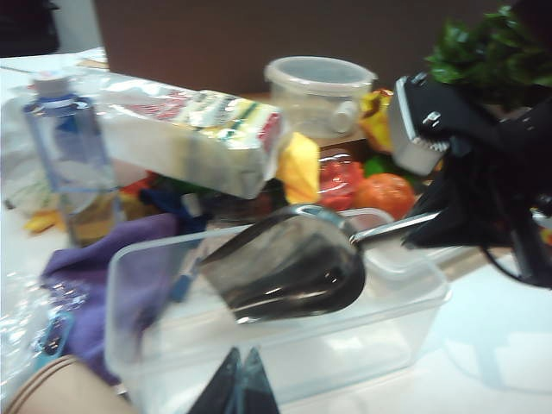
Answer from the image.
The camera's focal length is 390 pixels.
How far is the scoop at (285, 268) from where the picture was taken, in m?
0.371 meters
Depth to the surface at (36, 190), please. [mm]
520 millimeters
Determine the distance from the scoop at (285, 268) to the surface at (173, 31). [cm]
48.3 centimeters
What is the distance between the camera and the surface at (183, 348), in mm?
394 millimeters
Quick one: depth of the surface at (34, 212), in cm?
54.6 centimeters
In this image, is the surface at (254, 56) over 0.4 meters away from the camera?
yes
